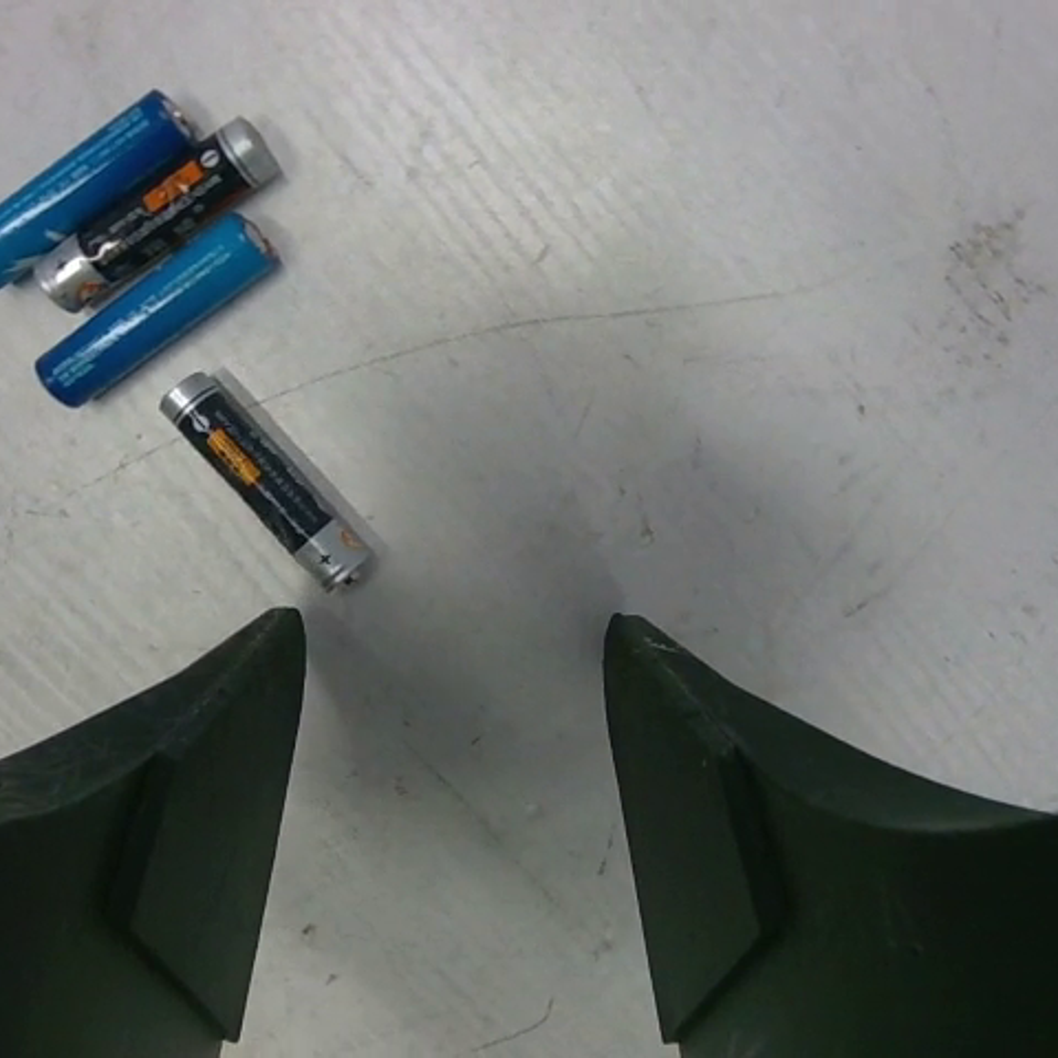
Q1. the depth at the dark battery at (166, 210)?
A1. 135 millimetres

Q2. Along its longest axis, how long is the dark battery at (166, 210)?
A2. 43 millimetres

